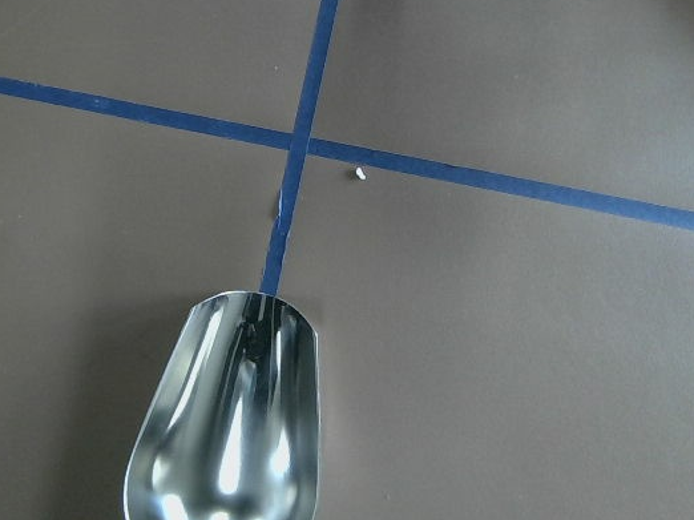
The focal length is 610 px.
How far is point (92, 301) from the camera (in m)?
0.36
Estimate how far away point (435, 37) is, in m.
0.36
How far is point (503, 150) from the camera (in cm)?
35.5
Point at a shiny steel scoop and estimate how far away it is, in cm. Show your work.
Position in the image: (224, 456)
Edges: (148, 412), (318, 412)
Apparent span = 318 − 148 = 170 px
Physical span ≈ 9.1 cm
Distance = focal length × physical span / apparent span = 610 × 9.1 / 170 = 32.7 cm
